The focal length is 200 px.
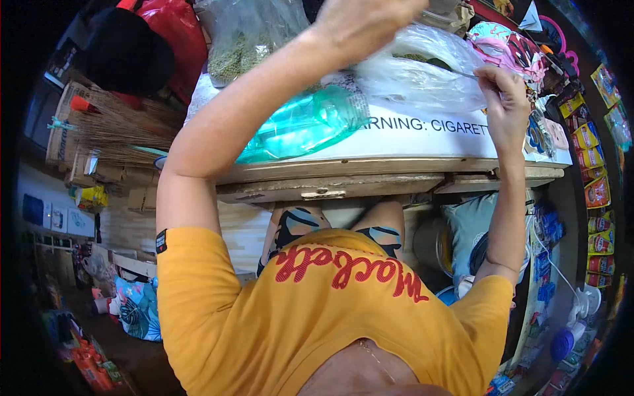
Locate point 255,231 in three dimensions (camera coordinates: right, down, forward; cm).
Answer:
(-38.7, 18.6, 101.3)

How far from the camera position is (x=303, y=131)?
26.7 centimetres

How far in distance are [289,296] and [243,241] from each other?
0.921 m

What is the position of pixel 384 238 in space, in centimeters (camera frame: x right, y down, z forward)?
(16.8, 12.3, 57.8)

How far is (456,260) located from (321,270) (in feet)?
1.699

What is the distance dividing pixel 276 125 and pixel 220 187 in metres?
0.185

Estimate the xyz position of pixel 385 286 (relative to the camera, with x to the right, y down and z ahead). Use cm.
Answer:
(7.7, 12.2, 24.7)

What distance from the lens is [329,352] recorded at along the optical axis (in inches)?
5.56

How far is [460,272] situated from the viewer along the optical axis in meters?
0.513

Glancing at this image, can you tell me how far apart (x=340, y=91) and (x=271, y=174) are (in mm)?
172

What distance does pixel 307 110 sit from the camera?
10.77 inches

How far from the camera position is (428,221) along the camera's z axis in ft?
3.244

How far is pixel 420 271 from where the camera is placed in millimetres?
945

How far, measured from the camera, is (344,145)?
10.73 inches

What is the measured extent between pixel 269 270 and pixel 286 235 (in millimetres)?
340

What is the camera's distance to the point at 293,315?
0.563ft

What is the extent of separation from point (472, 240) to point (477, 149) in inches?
14.56

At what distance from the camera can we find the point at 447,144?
10.57 inches
